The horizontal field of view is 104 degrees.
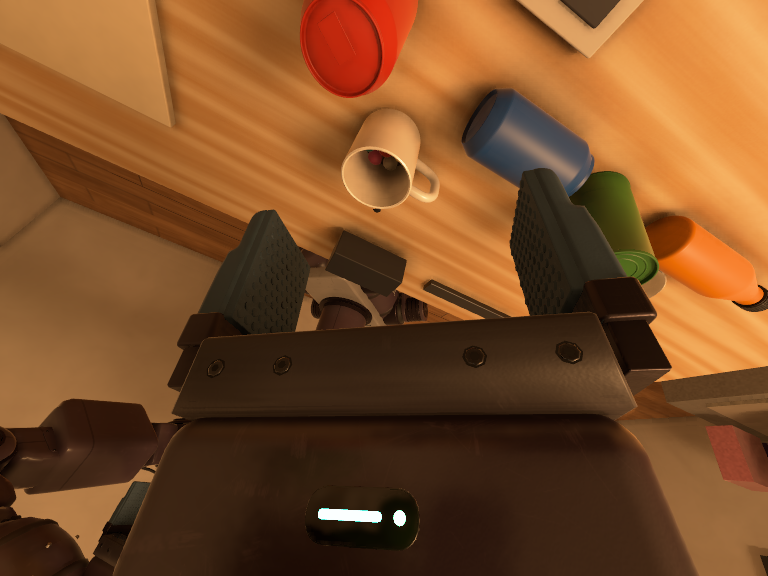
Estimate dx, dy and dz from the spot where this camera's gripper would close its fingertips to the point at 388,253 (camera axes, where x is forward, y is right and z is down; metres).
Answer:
(0.377, 0.002, -0.032)

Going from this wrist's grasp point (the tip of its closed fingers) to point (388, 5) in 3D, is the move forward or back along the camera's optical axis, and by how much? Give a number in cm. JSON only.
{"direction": "forward", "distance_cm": 5.1}

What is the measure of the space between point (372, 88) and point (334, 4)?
0.049 meters

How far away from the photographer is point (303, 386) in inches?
2.58

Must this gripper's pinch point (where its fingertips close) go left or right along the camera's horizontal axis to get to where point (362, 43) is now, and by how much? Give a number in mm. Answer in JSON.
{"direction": "left", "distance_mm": 19}

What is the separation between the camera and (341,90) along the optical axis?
0.213 m

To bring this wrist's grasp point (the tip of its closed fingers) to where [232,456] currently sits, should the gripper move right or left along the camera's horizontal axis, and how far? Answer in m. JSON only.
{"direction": "left", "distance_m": 0.036}

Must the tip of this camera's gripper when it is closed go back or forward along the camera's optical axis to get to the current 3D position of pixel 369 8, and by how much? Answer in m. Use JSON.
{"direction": "forward", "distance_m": 0.044}

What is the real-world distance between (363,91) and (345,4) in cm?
4.5

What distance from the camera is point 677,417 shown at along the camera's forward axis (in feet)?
9.174

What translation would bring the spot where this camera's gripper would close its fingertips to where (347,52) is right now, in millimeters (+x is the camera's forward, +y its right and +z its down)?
(62, -29, -124)

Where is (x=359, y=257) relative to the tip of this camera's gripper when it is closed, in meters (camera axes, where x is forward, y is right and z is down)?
(0.348, -0.045, -0.023)

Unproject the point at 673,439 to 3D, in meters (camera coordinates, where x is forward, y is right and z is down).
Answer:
(2.760, 2.669, 1.397)

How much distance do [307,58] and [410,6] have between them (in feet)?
0.294

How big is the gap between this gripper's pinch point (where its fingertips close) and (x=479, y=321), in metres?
0.072

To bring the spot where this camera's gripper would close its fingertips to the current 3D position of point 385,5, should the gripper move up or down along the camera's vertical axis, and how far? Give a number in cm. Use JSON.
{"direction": "up", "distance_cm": 14.2}

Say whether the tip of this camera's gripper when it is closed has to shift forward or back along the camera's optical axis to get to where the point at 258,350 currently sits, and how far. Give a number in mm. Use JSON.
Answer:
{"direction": "back", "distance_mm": 55}

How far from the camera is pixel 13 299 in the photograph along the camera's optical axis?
5.367 feet

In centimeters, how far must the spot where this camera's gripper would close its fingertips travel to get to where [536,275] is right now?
5.8

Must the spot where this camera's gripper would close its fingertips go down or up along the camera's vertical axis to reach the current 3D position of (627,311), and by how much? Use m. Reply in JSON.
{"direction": "down", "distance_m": 0.031}
